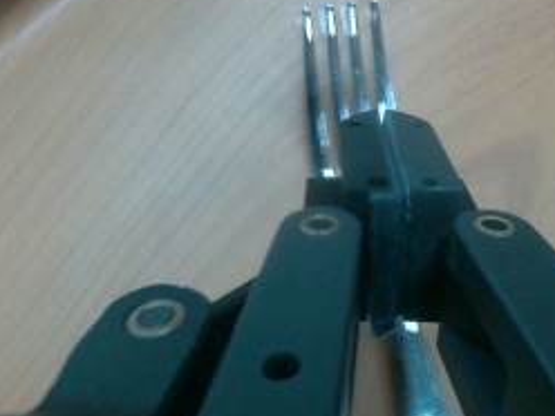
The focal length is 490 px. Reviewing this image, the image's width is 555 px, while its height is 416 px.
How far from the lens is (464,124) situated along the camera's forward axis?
0.125 m

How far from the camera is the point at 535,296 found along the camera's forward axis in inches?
2.39

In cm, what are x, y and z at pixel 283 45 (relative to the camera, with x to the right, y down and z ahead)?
(0.2, -4.2, 12.7)

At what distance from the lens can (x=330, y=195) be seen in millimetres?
93

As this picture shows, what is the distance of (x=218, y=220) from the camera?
12.2 centimetres

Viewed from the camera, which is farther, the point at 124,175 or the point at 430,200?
the point at 124,175

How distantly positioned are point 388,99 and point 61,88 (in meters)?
0.081

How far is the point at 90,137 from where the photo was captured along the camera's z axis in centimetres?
12.5

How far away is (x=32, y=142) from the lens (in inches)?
4.90

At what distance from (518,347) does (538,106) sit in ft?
0.305

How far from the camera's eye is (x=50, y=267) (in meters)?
0.121

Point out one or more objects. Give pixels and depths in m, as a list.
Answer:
- thin silver metal fork (356, 65): 0.127 m

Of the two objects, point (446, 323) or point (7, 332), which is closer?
point (446, 323)

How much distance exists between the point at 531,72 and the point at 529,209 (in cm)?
3.9

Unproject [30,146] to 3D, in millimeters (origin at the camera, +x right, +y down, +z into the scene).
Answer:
(-58, -15, 124)

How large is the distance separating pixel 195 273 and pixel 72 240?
29 mm

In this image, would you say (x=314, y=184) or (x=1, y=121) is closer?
(x=314, y=184)

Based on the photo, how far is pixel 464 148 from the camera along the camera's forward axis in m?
0.124
